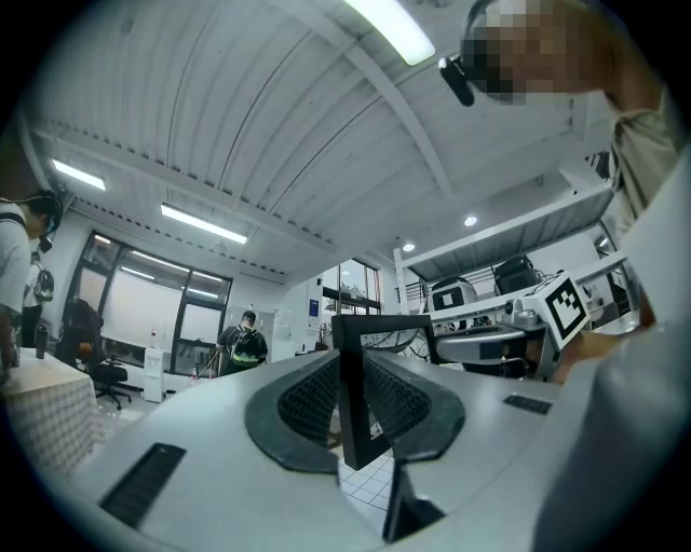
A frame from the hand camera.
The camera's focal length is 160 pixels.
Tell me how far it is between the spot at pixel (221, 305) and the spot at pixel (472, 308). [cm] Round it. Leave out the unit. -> 415
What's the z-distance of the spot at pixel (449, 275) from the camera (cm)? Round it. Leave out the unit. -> 151
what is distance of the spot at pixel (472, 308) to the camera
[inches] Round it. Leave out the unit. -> 32
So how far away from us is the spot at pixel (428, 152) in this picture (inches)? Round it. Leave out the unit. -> 45
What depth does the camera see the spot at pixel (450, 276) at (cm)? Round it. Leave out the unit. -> 153
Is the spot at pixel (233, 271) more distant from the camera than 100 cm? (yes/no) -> yes
